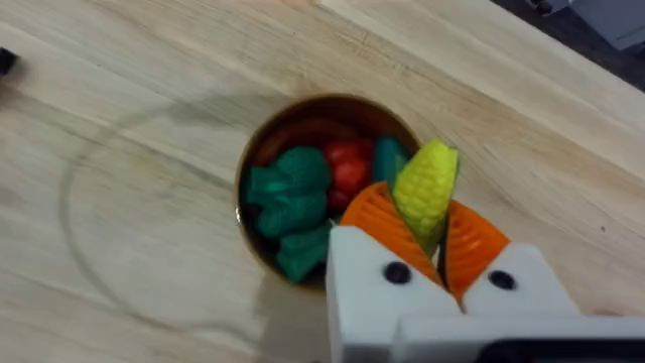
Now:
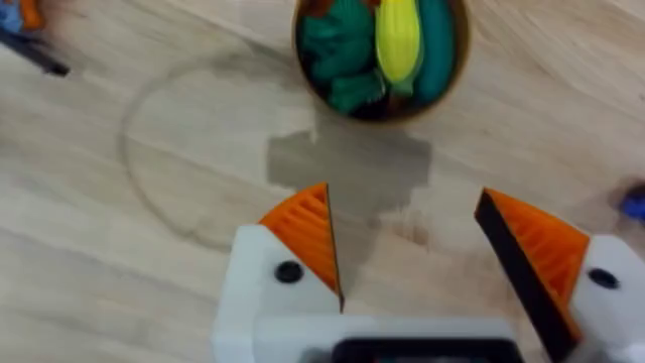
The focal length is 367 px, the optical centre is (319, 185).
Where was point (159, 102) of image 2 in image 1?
[81, 234]
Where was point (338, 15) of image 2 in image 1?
[288, 171]
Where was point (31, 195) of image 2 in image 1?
out of view
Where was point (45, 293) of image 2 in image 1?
out of view
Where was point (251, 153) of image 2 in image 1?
[189, 292]
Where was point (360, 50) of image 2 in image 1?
[313, 207]
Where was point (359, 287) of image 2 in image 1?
out of view
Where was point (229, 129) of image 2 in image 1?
[164, 265]
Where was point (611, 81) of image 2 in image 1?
[573, 212]
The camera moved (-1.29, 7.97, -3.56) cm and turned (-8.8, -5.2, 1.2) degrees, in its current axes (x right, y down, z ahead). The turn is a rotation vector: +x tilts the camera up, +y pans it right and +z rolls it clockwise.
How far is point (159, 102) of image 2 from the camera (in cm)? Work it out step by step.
In image 1: (81, 234)
Lens distortion: small
Corrected for the turn = (81, 234) rotated by (8.8, 5.2, -1.2) degrees = (128, 181)
Disparity in y = 181 - 102 = 79 px
Pixels from centre = 181 - 185 = -4 px
Depth = (focal length × move down - pixels from centre × move ahead) / disparity = (367 × 7.97 - (-4) × (-3.56)) / 79 = (2924.99 - 14.24) / 79 = 2910.75 / 79 = 36.8 cm
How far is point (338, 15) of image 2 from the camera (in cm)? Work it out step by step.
In image 1: (288, 171)
Lens distortion: small
Corrected for the turn = (288, 171) rotated by (8.8, 5.2, -1.2) degrees = (320, 114)
Disparity in y = 114 - 15 = 99 px
Pixels from centre = 114 - 185 = -71 px
Depth = (focal length × move down - pixels from centre × move ahead) / disparity = (367 × 7.97 - (-71) × (-3.56)) / 99 = (2924.99 - 252.76) / 99 = 2672.23 / 99 = 27.0 cm
